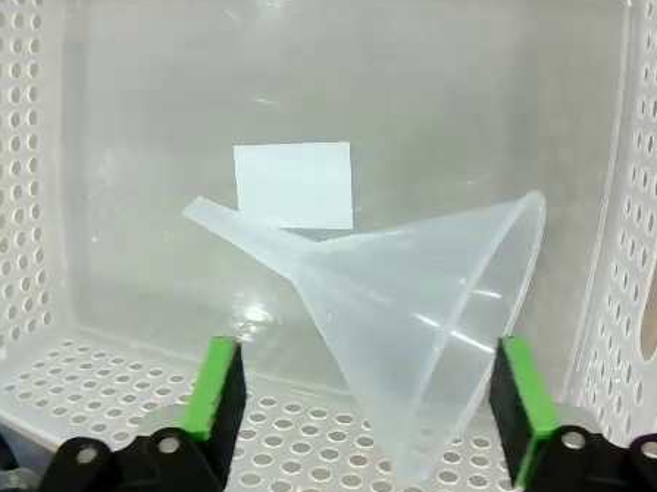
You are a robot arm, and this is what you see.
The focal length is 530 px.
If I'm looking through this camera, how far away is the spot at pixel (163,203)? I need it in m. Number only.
0.241
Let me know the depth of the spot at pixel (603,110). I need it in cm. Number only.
17.7
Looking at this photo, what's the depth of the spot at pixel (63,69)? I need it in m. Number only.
0.239
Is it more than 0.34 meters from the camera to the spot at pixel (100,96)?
no
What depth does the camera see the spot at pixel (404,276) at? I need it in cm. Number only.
21.3
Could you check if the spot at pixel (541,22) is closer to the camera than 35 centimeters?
yes
